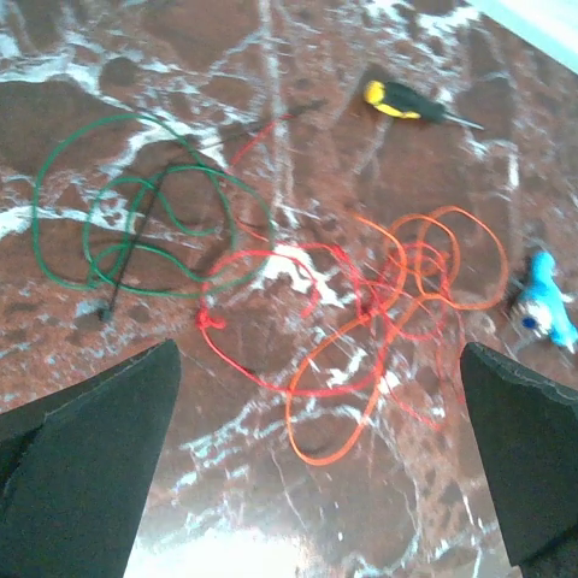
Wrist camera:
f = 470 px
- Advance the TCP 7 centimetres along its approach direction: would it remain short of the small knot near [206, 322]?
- Yes.
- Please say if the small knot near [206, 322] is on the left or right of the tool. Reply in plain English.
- Horizontally, the small knot near [206, 322] is offset from the gripper to the left.
